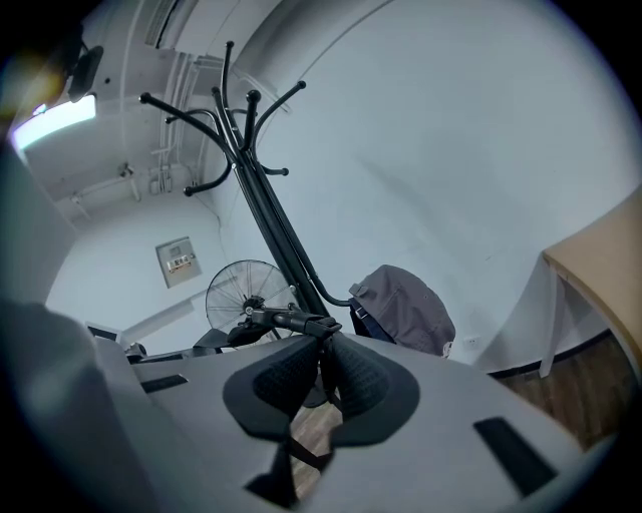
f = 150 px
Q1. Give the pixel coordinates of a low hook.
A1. (335, 301)

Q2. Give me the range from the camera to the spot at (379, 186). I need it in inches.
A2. 24.9 inches, roughly.

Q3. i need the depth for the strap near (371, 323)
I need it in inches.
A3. Somewhere near 9.0 inches.

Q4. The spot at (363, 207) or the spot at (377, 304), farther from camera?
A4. The spot at (363, 207), it's more distant.

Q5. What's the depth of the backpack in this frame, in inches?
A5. The backpack sits about 8.3 inches away.

